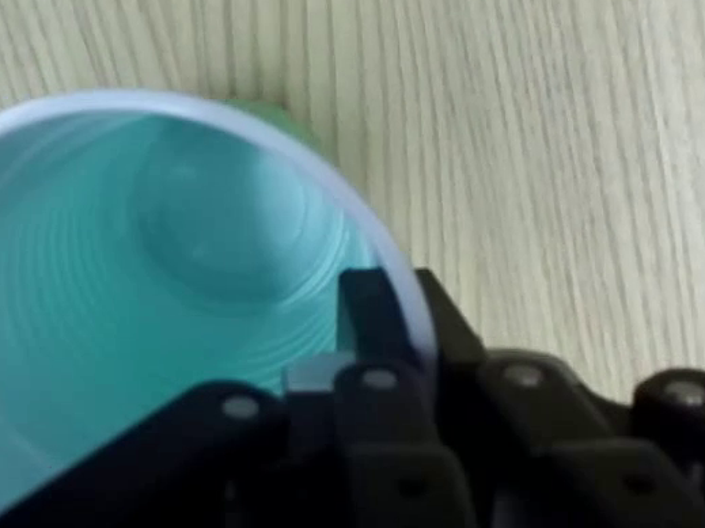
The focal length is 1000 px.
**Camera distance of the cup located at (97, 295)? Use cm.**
23.2 centimetres

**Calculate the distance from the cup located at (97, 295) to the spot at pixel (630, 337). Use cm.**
15.2 centimetres

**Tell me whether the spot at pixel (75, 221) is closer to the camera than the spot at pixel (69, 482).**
no

